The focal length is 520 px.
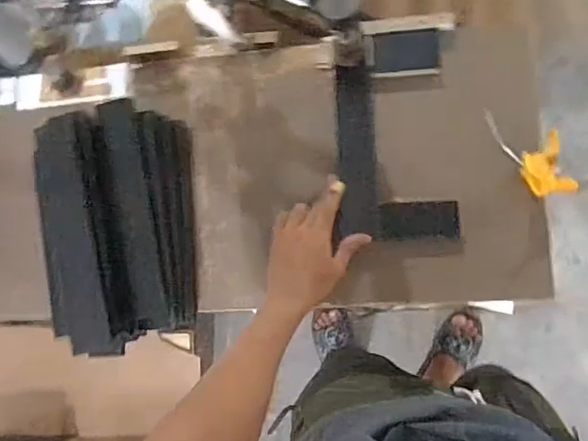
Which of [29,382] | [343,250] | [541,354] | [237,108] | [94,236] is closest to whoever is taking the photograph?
[94,236]

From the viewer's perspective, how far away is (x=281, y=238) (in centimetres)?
70.2

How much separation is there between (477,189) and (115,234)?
51.9 centimetres

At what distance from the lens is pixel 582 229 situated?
149.0 cm

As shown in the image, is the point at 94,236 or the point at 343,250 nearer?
the point at 94,236

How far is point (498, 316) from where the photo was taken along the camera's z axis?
5.090 feet

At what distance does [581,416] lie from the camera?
1434 millimetres

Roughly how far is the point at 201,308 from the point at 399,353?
93.6 centimetres

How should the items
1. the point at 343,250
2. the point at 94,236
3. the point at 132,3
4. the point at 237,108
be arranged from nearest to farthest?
the point at 94,236 → the point at 343,250 → the point at 237,108 → the point at 132,3

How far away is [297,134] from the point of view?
29.91 inches

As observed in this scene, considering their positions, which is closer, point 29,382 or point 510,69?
point 510,69

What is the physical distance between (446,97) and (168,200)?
1.390ft

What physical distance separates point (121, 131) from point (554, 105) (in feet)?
4.867

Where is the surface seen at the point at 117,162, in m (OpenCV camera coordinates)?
(-0.229, -0.075, 0.668)

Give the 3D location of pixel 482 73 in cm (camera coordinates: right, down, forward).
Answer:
(26.6, -20.7, 73.5)

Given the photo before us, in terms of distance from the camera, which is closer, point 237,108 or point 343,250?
point 343,250

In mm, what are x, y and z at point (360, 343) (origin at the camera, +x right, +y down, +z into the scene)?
(195, 363, 1525)

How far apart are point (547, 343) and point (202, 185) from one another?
117.3 centimetres

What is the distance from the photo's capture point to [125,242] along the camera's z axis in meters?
0.656

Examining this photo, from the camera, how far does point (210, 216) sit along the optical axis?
769mm

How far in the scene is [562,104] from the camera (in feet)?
5.436

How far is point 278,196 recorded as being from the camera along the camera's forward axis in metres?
0.773

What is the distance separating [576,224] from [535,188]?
0.964 m
